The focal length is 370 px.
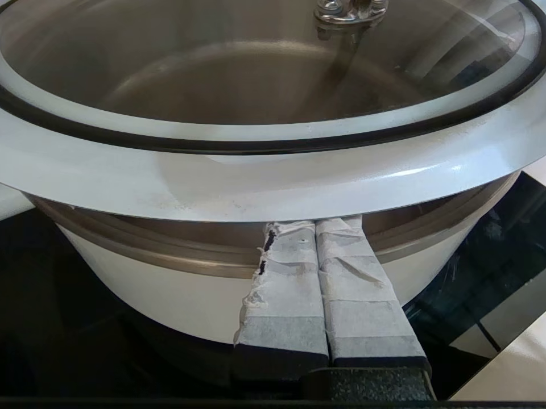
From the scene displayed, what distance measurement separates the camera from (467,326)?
25.1 cm

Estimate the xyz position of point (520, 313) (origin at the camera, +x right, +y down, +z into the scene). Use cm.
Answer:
(17.6, 7.8, 25.6)

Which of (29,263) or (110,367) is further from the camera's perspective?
(29,263)

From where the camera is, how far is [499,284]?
0.270m

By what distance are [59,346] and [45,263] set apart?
0.075 metres

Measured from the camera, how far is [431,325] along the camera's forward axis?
0.253m

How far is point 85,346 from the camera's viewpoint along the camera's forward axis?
0.791 feet

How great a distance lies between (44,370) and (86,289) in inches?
2.27

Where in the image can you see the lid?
(255, 188)

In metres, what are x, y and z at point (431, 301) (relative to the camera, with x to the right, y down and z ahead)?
(0.115, 0.071, 0.264)

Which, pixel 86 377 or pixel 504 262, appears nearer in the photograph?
pixel 86 377

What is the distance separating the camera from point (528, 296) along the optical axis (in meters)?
0.264

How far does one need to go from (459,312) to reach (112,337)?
0.240 metres

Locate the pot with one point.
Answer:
(169,295)

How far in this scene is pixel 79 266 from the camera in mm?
285

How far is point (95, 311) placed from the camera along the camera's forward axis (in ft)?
0.846

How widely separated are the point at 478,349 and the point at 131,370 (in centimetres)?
22.6

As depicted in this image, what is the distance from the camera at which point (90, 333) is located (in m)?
0.247
